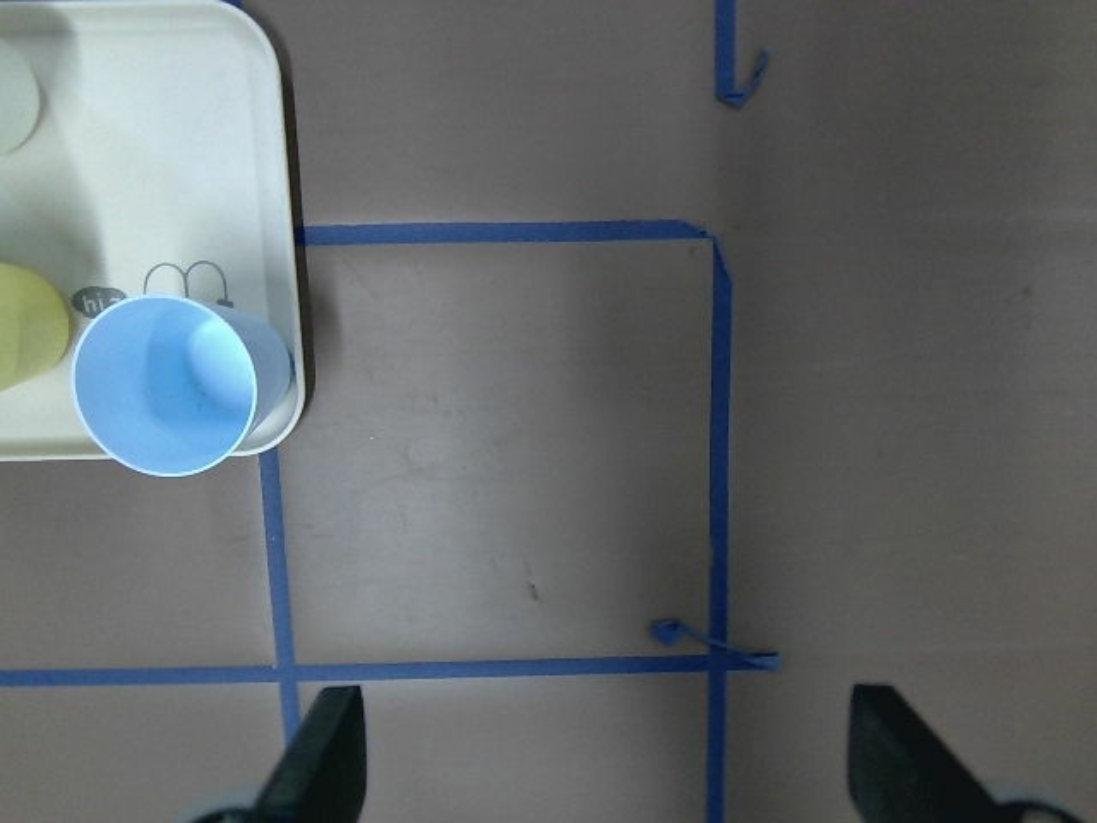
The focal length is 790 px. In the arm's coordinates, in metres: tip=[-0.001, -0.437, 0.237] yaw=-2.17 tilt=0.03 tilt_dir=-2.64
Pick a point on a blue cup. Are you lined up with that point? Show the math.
Blue cup: pixel (177, 376)
Spot straight below the gripper: (565, 458)
Error right in the picture ≈ -0.195 m
Error up in the picture ≈ 0.051 m
Picture right, in the arm's axes = (cos(yaw), sin(yaw)) = (cos(-2.17), sin(-2.17)) = (-0.564, -0.826)
Picture up, in the arm's axes = (-sin(yaw), cos(yaw)) = (0.826, -0.564)
Move = error right * picture right + error up * picture up = -0.195 * (-0.564, -0.826) + 0.051 * (0.826, -0.564) = (0.152, 0.132) m
Goal = tip + move = (-0.001, -0.437) + (0.152, 0.132) = (0.151, -0.305) m
Distance to move = sqrt(0.152^2 + 0.132^2) = 0.201 m
Lined up (within 0.02 m)? 0.201 >= 0.02, so no
